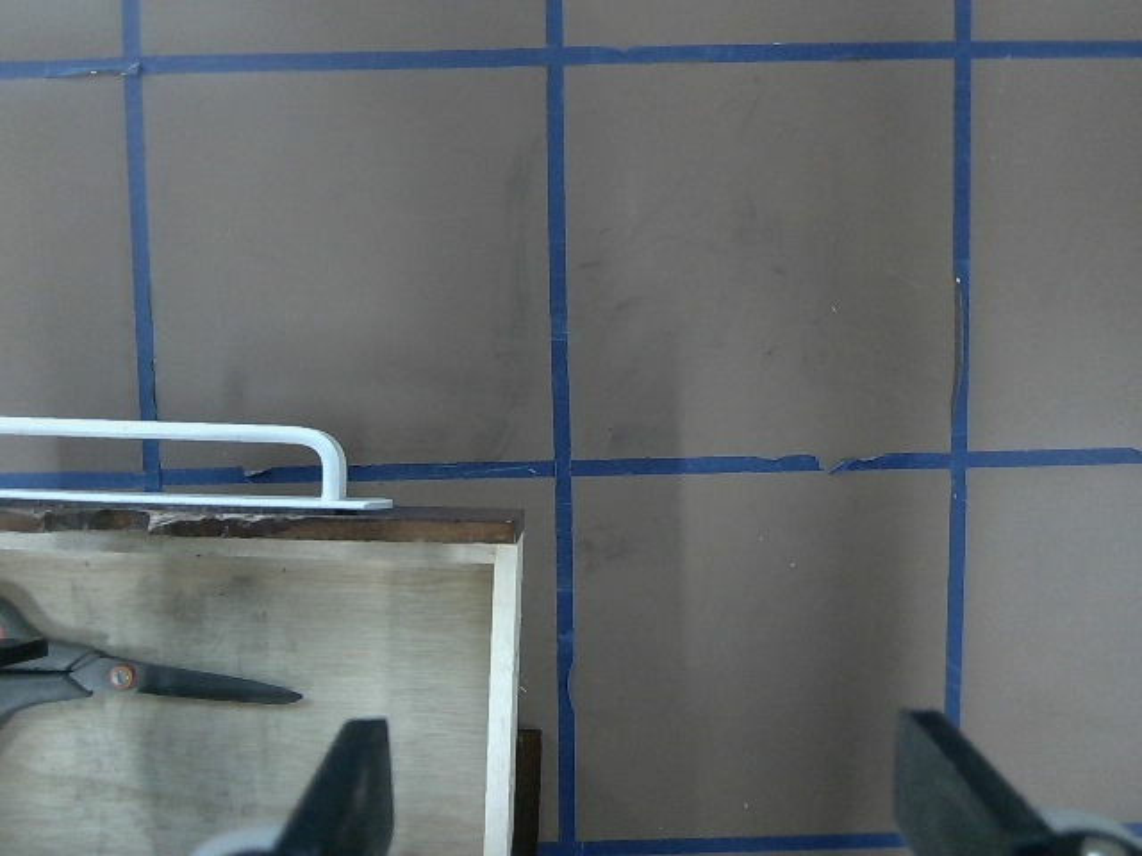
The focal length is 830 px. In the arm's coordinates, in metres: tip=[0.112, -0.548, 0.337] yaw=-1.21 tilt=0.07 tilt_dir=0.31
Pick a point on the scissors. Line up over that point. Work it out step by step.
Scissors: pixel (45, 669)
Spot straight below the gripper: (595, 511)
Gap right in the image ~ -0.246 m
Gap up in the image ~ -0.047 m
Image right, in the arm's axes = (cos(yaw), sin(yaw)) = (cos(-1.21), sin(-1.21)) = (0.353, -0.936)
Image up, in the arm's axes = (-sin(yaw), cos(yaw)) = (0.936, 0.353)
Move = gap right * image right + gap up * image up = -0.246 * (0.353, -0.936) + (-0.047) * (0.936, 0.353) = (-0.131, 0.214) m
Goal = tip + move = (0.112, -0.548) + (-0.131, 0.214) = (-0.019, -0.334) m
Length of the move = sqrt((-0.131)**2 + 0.214**2) = 0.251 m
Lined up to begin with (within 0.02 m)? 0.251 >= 0.02, so no
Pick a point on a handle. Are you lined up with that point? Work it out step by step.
Handle: pixel (25, 427)
Spot straight below the gripper: (595, 511)
Gap right in the image ~ -0.237 m
Gap up in the image ~ 0.060 m
Image right, in the arm's axes = (cos(yaw), sin(yaw)) = (cos(-1.21), sin(-1.21)) = (0.353, -0.936)
Image up, in the arm's axes = (-sin(yaw), cos(yaw)) = (0.936, 0.353)
Move = gap right * image right + gap up * image up = -0.237 * (0.353, -0.936) + 0.060 * (0.936, 0.353) = (-0.028, 0.243) m
Goal = tip + move = (0.112, -0.548) + (-0.028, 0.243) = (0.084, -0.305) m
Length of the move = sqrt((-0.028)**2 + 0.243**2) = 0.245 m
Lined up (within 0.02 m)? 0.245 >= 0.02, so no
